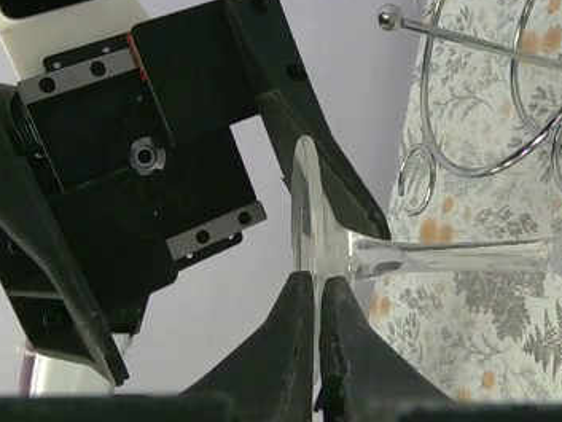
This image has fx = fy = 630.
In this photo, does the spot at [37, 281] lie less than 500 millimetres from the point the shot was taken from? Yep.
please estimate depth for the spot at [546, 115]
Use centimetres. 62.2 centimetres.
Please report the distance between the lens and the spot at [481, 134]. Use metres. 0.725 metres.
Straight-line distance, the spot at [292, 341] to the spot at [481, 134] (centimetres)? 68.0 centimetres.
